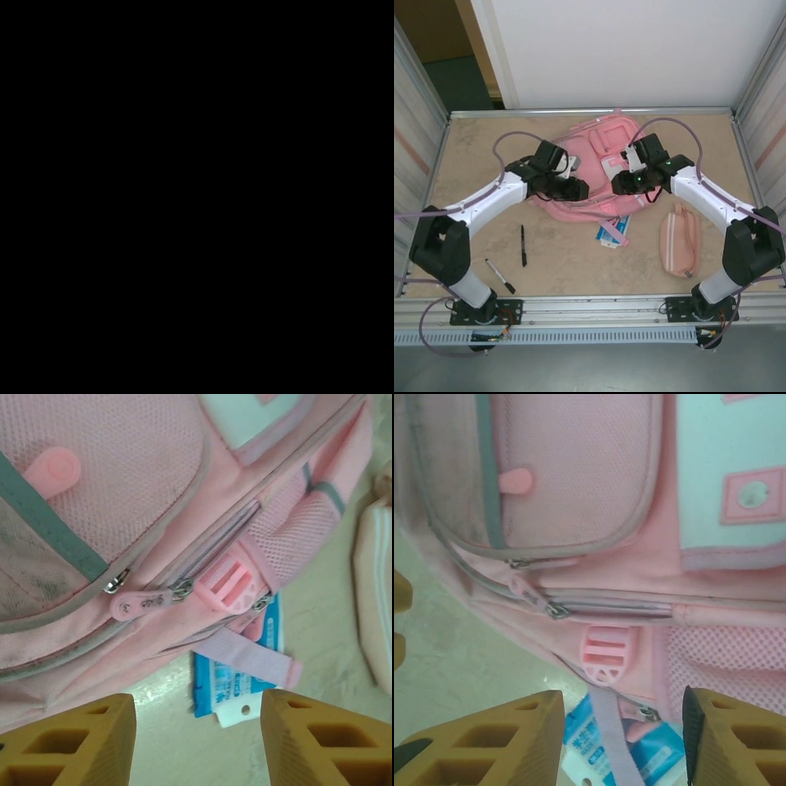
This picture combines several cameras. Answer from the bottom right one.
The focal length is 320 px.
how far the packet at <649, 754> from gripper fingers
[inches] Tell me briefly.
5.7 inches.
